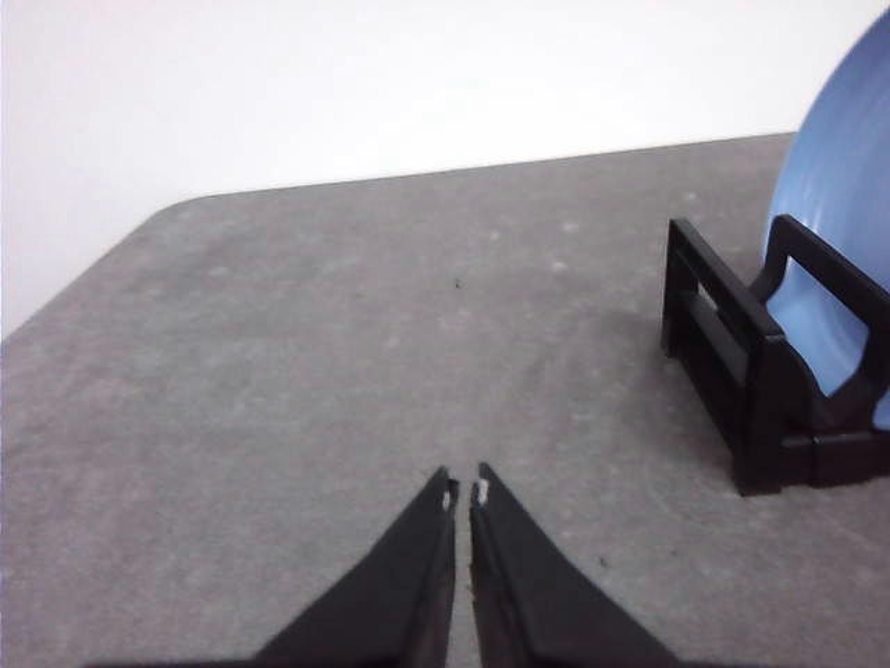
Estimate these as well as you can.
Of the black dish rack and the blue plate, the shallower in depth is the black dish rack.
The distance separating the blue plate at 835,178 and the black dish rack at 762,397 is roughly 6.4 inches.
